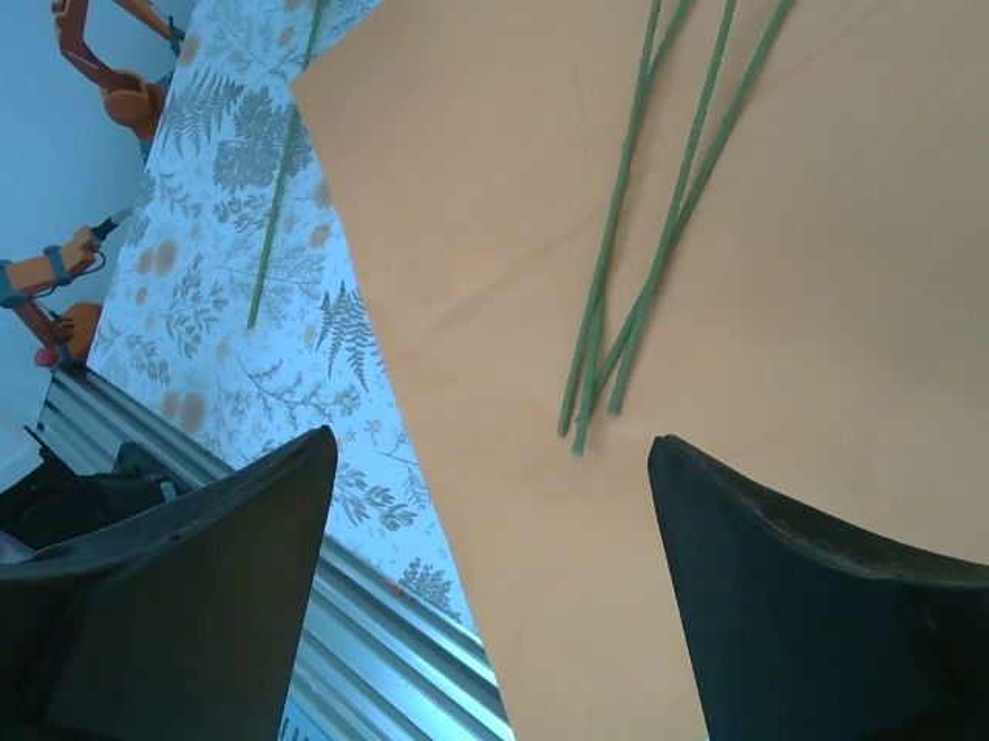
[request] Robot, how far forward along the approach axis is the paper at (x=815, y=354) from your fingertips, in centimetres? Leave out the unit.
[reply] 11.1
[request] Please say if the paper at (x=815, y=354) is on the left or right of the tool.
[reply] right
